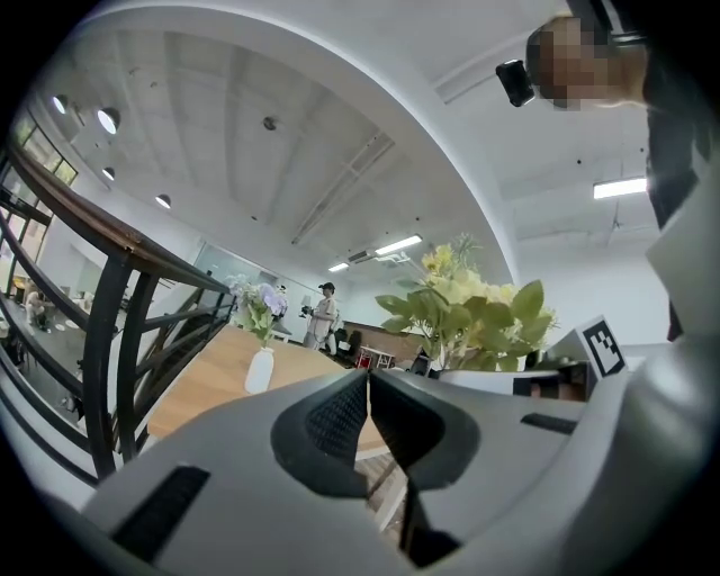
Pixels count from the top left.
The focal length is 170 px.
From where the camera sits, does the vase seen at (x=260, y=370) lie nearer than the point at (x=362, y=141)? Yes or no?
Yes.
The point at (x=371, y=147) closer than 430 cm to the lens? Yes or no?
Yes.
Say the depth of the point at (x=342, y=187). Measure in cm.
Roughly 259.2 cm.
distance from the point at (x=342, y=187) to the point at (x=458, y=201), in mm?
Roughly 2072 mm.
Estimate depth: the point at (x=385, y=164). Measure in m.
Roughly 2.052 m.
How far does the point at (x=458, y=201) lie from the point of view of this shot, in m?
Roughly 1.132 m.
